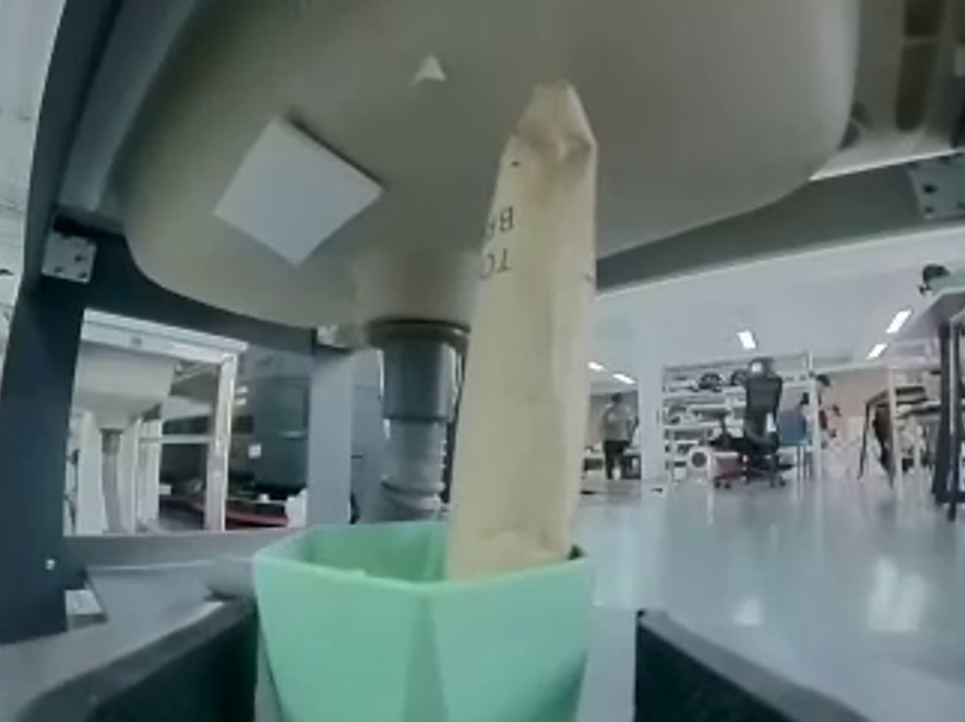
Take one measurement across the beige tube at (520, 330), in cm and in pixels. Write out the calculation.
Physical size ≈ 2.6 cm
Opposite edges: (472, 325), (588, 338)
Apparent size = √((588 − 472)² + (338 − 325)²) = 117 px
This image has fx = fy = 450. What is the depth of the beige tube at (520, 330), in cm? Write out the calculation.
Distance from the camera = focal length × physical size ÷ apparent size = 450 × 2.6 ÷ 117 = 10.0 cm
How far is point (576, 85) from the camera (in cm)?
12.8
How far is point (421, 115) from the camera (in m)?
0.144
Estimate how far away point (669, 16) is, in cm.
10.2
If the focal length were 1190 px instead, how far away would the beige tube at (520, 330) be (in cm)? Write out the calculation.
Distance from the camera = focal length × physical size ÷ apparent size = 1190 × 2.6 ÷ 117 = 26.4 cm
